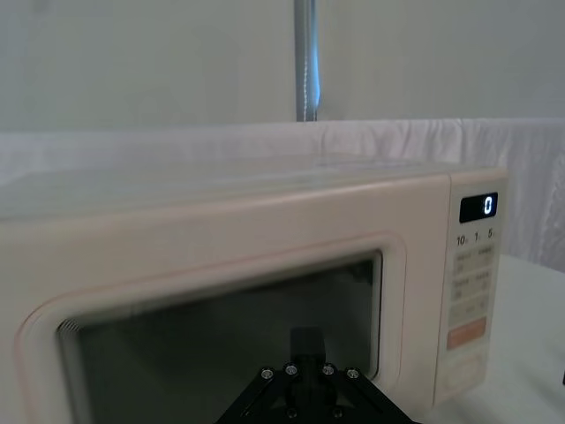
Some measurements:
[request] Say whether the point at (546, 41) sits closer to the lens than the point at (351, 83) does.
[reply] No.
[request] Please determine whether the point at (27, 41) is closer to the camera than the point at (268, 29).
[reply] Yes.
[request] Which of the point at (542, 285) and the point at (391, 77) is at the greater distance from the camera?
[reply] The point at (391, 77).
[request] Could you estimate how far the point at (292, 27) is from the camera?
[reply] 845 mm.
